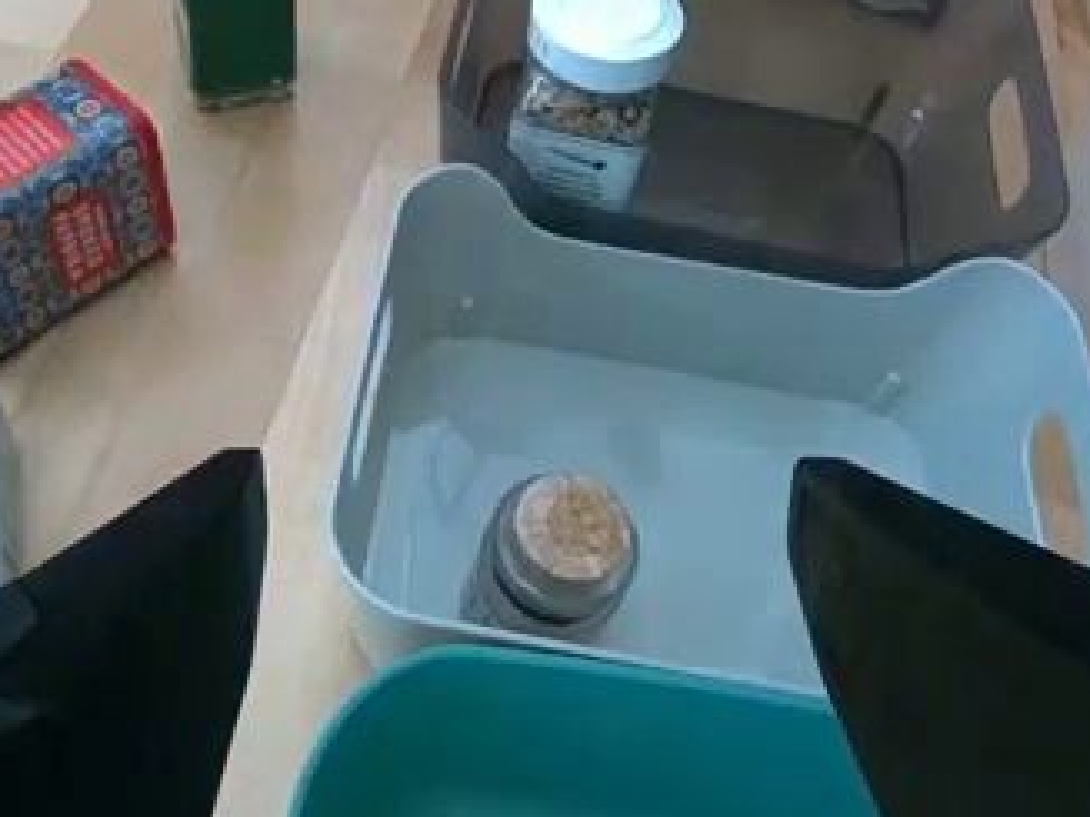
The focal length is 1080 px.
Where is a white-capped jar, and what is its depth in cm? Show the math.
Position in the image: (605, 11)
Endpoints: (526, 61), (654, 101)
Apparent size = √((654 − 526)² + (101 − 61)²) = 134 px
True size ≈ 4.0 cm
Depth = focal length × true size / apparent size = 1080 × 4.0 / 134 = 32.2 cm
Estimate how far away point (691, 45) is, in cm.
44.3
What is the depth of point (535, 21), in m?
0.311
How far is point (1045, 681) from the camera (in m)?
0.069
